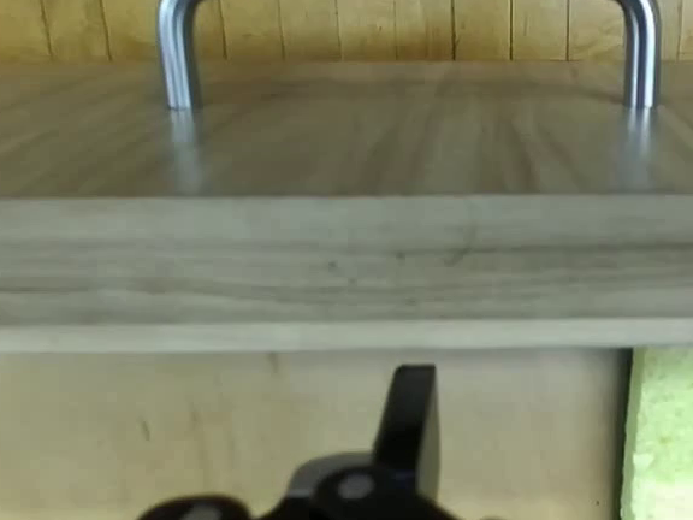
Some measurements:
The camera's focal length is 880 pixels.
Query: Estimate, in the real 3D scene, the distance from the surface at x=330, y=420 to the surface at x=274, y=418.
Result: about 1.6cm
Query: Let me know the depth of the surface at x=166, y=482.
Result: about 27.8cm
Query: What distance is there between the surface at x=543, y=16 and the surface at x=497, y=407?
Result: about 70.7cm
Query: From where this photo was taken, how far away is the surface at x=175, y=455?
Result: about 27.5cm
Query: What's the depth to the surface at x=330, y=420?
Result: about 26.5cm
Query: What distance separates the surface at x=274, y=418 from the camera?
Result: about 26.6cm
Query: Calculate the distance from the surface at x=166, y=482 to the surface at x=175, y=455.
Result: about 1.0cm
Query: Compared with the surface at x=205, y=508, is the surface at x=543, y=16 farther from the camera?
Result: yes
